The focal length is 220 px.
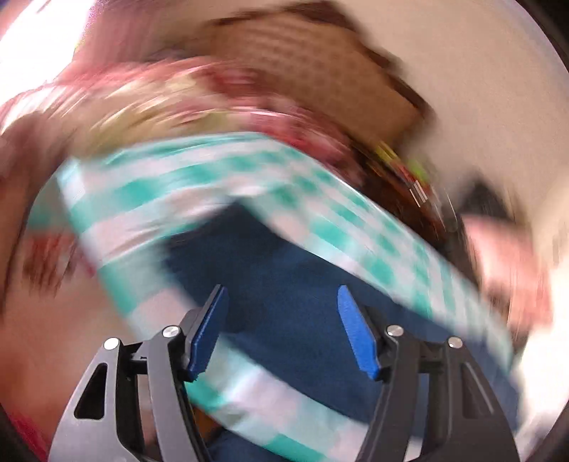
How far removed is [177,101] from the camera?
21.13 inches

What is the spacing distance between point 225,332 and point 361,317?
158 mm

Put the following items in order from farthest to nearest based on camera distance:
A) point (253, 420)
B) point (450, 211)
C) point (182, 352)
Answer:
point (450, 211), point (253, 420), point (182, 352)

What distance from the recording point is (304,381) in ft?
0.624

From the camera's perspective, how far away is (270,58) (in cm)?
132.7

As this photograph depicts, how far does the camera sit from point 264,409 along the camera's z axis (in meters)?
0.154

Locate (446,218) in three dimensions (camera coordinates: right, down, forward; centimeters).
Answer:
(103.8, -10.3, 112.9)

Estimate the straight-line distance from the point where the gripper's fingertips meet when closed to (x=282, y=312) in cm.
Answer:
12.5

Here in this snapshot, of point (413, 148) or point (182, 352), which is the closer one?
point (182, 352)

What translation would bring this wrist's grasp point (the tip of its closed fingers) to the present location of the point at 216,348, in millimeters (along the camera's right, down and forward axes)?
(-64, 73, 50)

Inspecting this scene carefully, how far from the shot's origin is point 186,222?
265 mm

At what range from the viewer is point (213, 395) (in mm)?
146

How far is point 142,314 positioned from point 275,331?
5.46 inches

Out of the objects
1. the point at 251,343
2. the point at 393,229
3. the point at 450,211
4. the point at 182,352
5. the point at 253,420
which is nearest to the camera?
the point at 182,352

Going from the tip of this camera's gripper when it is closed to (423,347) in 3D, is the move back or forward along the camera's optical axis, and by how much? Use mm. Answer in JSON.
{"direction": "back", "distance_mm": 66}

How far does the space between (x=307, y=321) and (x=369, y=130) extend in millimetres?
1434

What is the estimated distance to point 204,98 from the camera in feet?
2.100

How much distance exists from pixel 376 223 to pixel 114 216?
1.793ft

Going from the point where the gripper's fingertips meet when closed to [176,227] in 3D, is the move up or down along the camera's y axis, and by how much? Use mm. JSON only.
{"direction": "up", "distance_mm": 44}

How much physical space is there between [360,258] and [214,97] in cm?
75.3

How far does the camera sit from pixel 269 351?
0.202 m

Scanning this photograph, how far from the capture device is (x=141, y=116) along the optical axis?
419 millimetres

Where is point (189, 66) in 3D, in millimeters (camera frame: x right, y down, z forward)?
(-514, -912, 846)

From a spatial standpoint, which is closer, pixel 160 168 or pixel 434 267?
pixel 160 168

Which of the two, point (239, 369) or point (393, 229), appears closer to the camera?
point (239, 369)

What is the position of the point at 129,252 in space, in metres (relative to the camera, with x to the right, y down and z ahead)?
(-0.169, 0.019, 0.197)

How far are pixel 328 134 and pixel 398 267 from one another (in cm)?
88.5
